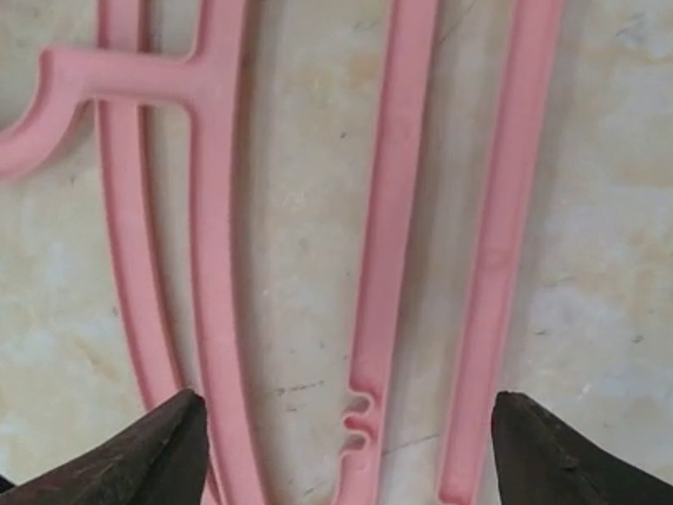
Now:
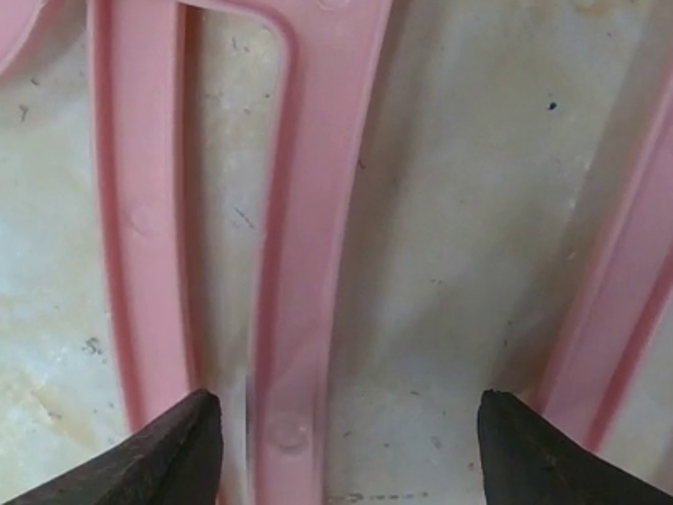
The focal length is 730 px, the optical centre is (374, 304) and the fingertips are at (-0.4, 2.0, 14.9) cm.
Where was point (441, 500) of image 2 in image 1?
[332, 385]
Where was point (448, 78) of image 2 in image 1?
[285, 129]
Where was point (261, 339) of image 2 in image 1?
[196, 291]
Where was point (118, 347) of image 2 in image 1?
[123, 315]
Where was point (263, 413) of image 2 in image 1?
[204, 338]
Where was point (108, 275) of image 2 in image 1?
[115, 271]
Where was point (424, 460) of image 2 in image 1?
[317, 358]
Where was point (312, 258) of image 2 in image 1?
[216, 237]
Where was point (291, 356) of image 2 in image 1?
[215, 301]
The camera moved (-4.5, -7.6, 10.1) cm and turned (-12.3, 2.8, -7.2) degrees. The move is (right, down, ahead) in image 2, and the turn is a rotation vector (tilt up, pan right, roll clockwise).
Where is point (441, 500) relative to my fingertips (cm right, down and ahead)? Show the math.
In image 1: (332, 385)
Lens distortion: small
Without the rotation = (332, 385) rotated by (12.3, -2.8, 7.2) degrees = (296, 220)
Parallax in y = 220 - 500 = -280 px
Pixels from centre = 220 - 304 = -84 px
Depth = (focal length * move down - pixels from centre * move ahead) / parallax = (730 * (-7.6) - (-84) * 10.1) / (-280) = (-5548 - (-848.4)) / (-280) = -4699.6 / (-280) = 16.8 cm
Right of the camera = (x - centre x) * depth / focal length = (441 - 374) * 16.8 / 730 = 1.5 cm
Down from the camera = (y - centre y) * depth / focal length = (500 - 304) * 16.8 / 730 = 4.5 cm
Offset = (right, down, depth) - fingertips = (1.5, 4.5, 16.8) - (-0.4, 2.0, 14.9) = (1.9, 2.5, 1.9) cm
Would the fingertips close on that exact spot? no
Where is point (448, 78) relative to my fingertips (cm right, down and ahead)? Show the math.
In image 1: (285, 129)
Lens distortion: small
Without the rotation = (285, 129) rotated by (12.3, -2.8, 7.2) degrees = (275, -64)
Parallax in x = 275 - 448 = -173 px
Pixels from centre = 275 - 374 = -99 px
Depth = (focal length * move right - pixels from centre * move ahead) / parallax = (730 * (-4.5) - (-99) * 10.1) / (-173) = (-3285 - (-999.9)) / (-173) = -2285.1 / (-173) = 13.2 cm
Right of the camera = (x - centre x) * depth / focal length = (448 - 374) * 13.2 / 730 = 1.3 cm
Down from the camera = (y - centre y) * depth / focal length = (78 - 304) * 13.2 / 730 = -4.1 cm
Offset = (right, down, depth) - fingertips = (1.3, -4.1, 13.2) - (-0.4, 2.0, 14.9) = (1.7, -6.1, -1.7) cm
Would the fingertips close on that exact spot? no
